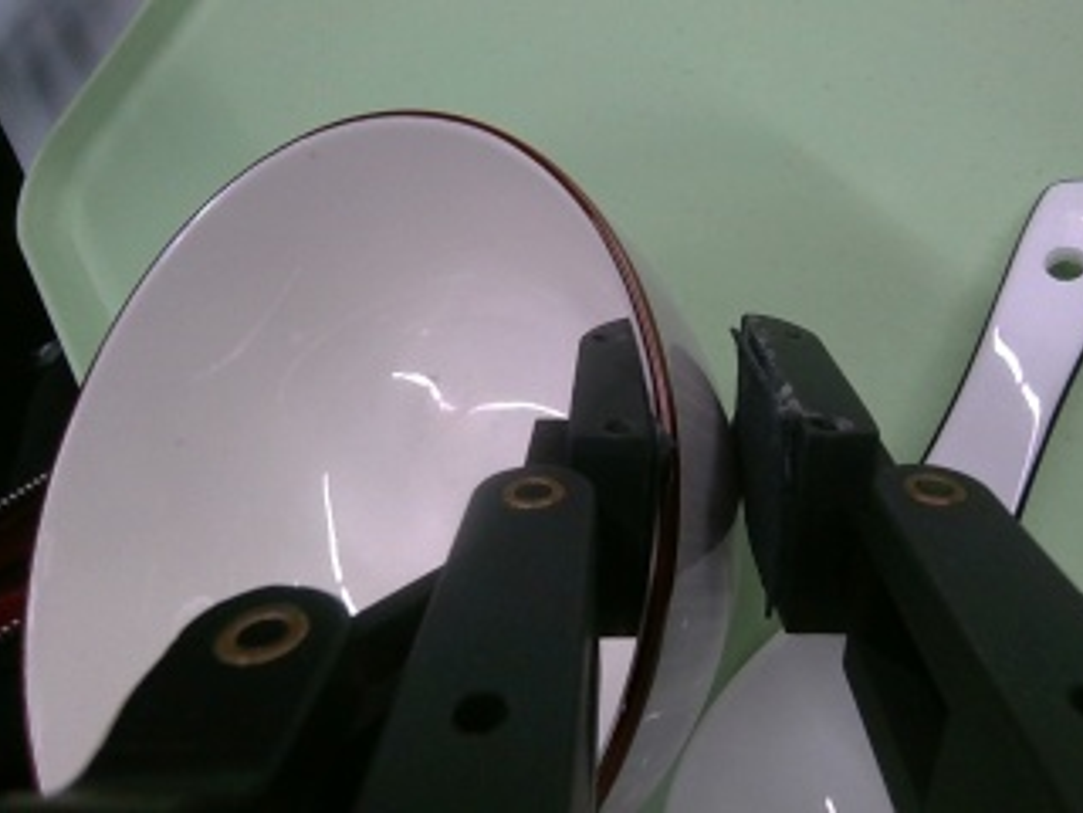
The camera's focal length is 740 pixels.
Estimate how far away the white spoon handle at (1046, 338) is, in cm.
10.6
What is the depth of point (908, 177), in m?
0.136
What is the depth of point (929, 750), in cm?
6.2
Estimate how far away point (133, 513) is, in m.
0.159
